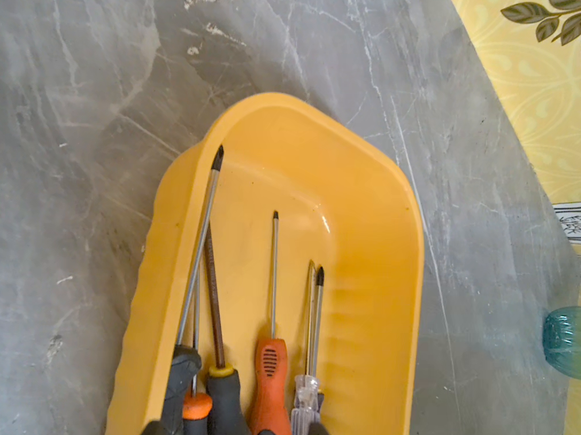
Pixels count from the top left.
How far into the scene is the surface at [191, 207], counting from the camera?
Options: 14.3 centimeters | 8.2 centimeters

14.3 centimeters

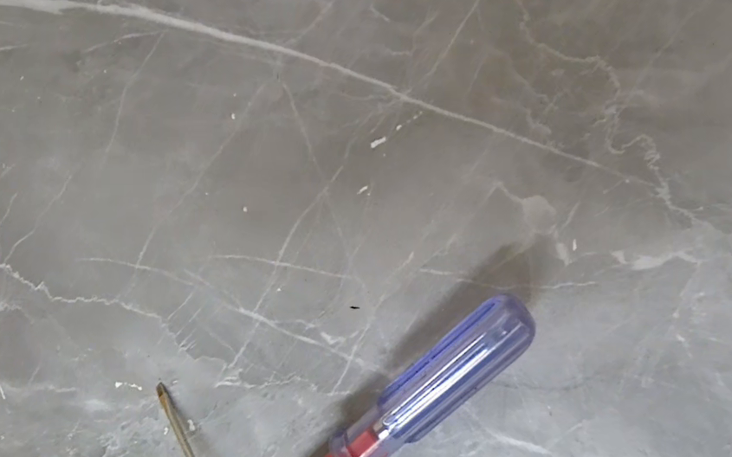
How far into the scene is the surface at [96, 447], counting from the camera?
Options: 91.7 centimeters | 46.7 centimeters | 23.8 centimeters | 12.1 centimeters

23.8 centimeters

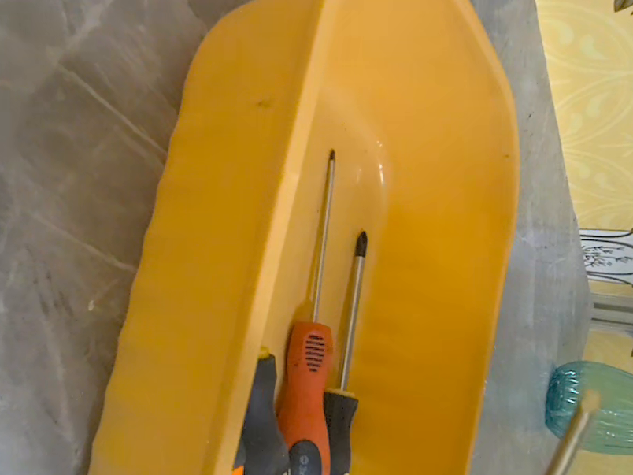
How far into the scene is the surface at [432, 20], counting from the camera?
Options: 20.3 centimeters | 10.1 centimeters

20.3 centimeters

